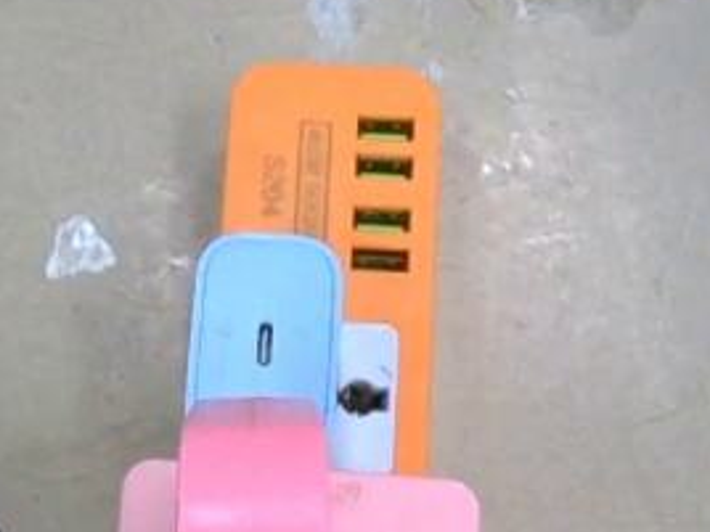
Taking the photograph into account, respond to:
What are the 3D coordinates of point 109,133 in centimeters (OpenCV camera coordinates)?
(-6.4, -3.4, 29.9)

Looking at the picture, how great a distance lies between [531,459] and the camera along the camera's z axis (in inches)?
11.09

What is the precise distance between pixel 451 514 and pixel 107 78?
6.60 inches

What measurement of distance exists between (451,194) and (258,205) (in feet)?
0.20

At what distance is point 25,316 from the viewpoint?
0.928 feet

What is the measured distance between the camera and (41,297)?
28.5 cm

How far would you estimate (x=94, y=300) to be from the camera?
0.28 meters

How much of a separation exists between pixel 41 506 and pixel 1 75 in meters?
0.11

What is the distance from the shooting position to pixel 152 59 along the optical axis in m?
0.30

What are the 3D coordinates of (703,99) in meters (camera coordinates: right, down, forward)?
(0.090, -0.042, 0.313)

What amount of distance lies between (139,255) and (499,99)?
0.333ft

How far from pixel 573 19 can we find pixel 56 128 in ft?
0.45

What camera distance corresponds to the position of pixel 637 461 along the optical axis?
28.4 centimetres

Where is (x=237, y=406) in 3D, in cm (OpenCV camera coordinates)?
(-1.4, 1.6, 13.1)

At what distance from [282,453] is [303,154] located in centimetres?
15.0

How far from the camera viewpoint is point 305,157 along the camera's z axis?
0.27 metres

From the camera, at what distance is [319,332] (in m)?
0.21

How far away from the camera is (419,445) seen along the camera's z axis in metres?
0.24
